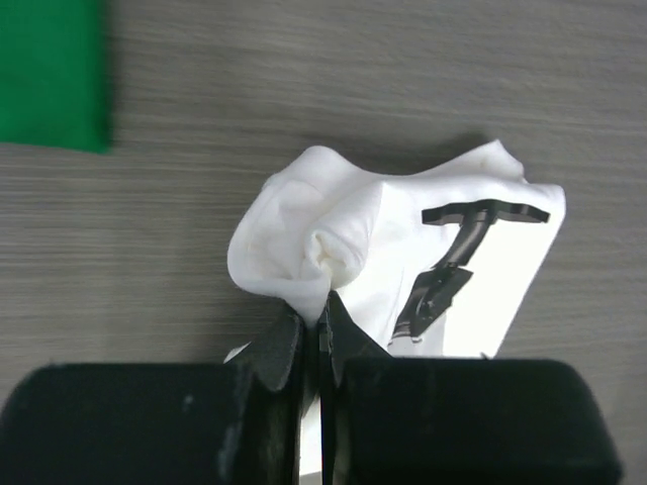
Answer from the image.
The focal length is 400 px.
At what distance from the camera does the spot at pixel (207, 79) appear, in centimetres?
22.3

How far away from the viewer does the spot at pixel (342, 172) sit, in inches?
7.3

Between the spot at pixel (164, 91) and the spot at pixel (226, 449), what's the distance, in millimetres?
231

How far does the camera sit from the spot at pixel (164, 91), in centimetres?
22.1

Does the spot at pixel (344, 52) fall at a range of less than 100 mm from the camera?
No.

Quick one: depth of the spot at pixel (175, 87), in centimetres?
22.1

